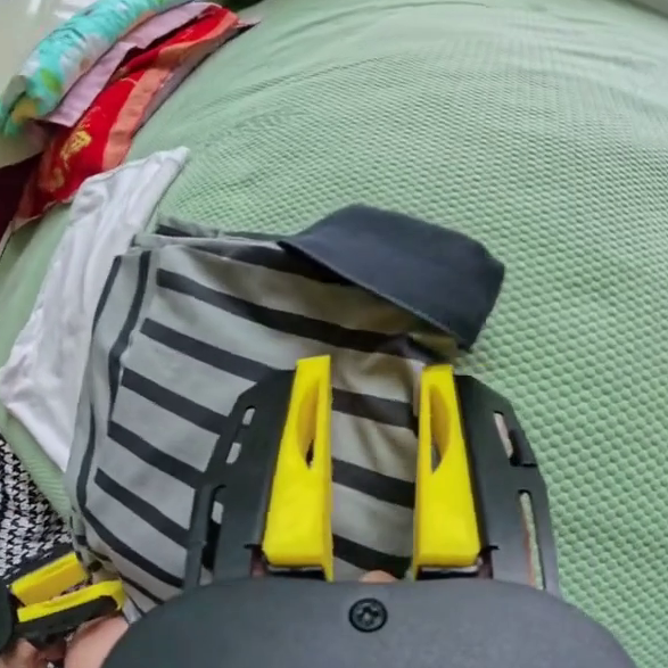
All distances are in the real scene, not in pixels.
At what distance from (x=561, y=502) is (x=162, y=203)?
1.378 feet

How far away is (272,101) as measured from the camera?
0.328 metres

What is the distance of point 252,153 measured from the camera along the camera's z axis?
291 millimetres

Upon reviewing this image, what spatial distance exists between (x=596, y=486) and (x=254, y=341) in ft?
0.675

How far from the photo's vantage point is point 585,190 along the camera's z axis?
0.173 m

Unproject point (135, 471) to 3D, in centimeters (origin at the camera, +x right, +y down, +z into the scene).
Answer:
(-12.7, 8.0, 16.8)

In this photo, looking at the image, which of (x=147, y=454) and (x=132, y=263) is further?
(x=132, y=263)

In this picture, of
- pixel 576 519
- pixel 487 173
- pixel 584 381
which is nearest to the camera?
pixel 576 519

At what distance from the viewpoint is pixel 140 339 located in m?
0.197

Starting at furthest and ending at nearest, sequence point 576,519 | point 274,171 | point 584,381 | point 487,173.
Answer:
point 274,171 > point 487,173 > point 584,381 > point 576,519

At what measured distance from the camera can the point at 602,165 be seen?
174 mm

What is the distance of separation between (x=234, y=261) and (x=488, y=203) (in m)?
0.169

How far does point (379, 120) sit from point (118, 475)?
1.119 ft

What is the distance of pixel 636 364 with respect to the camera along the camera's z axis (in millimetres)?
128

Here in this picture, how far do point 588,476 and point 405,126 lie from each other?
28.9 cm

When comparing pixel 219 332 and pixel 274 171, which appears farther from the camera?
pixel 274 171

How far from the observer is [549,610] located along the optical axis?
32mm

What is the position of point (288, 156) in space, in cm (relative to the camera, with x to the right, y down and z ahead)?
(-4.4, -16.0, 26.8)

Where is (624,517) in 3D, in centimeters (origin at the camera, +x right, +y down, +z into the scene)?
(15.4, 9.4, 10.3)

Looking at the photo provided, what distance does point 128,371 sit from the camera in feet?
0.625

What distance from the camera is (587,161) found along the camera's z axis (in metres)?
0.179

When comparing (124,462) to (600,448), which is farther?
(124,462)

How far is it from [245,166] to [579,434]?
34.0 cm
